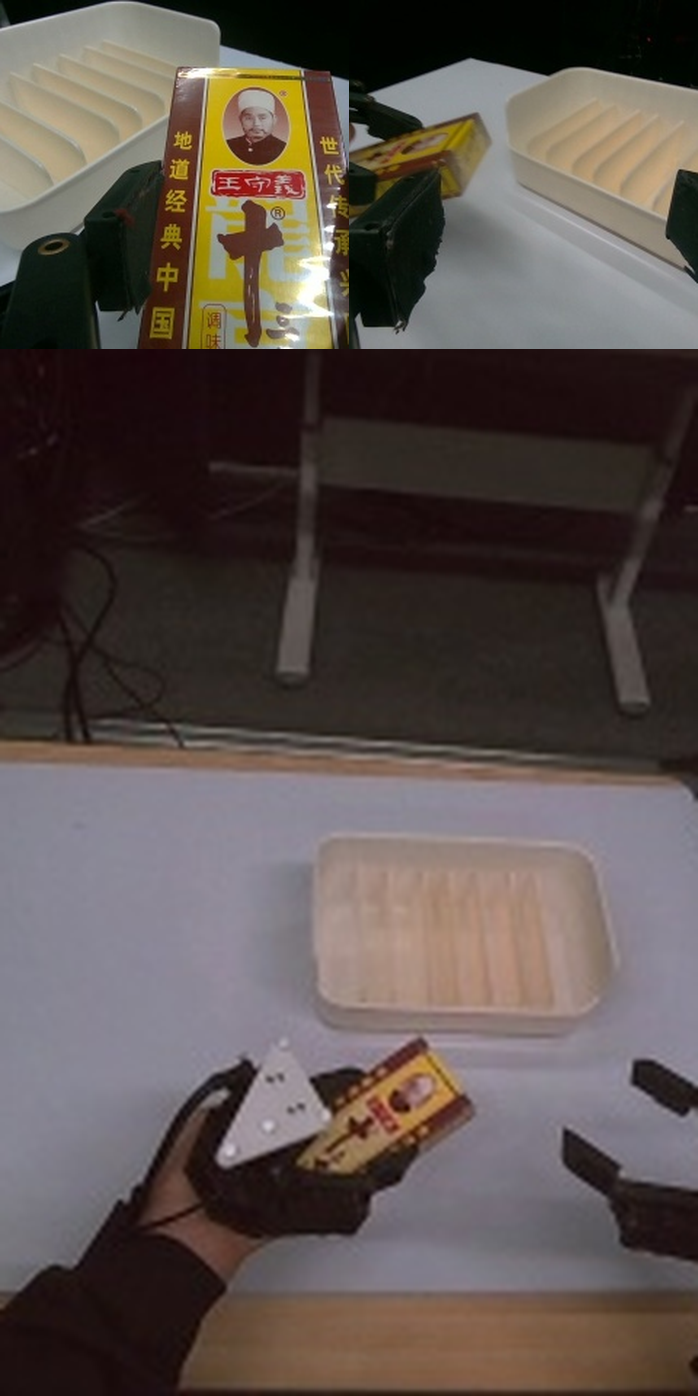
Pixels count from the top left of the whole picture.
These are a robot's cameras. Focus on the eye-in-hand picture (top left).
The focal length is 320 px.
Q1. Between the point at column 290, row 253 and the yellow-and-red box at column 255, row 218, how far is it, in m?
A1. 0.012 metres

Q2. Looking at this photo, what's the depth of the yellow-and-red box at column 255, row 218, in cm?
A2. 8.0 centimetres

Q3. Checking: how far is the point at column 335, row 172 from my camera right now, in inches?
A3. 3.3 inches

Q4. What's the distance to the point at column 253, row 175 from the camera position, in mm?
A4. 86 millimetres

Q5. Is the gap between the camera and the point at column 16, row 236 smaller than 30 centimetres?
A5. Yes

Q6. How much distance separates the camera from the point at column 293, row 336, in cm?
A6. 6.5 centimetres

